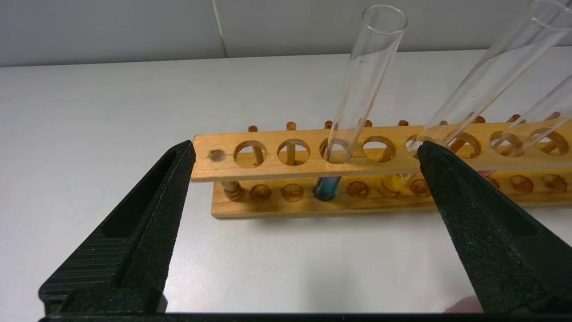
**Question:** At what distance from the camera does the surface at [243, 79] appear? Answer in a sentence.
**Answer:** From where the picture was taken, the surface at [243, 79] is about 36.2 cm away.

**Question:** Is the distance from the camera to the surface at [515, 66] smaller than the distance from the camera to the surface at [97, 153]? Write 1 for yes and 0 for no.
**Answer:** 1

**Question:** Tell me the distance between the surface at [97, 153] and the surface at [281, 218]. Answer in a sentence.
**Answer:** From the surface at [97, 153] to the surface at [281, 218] it is 21.7 cm.

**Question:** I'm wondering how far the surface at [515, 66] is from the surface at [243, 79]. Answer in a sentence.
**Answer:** The real-world distance between the surface at [243, 79] and the surface at [515, 66] is approximately 28.8 cm.

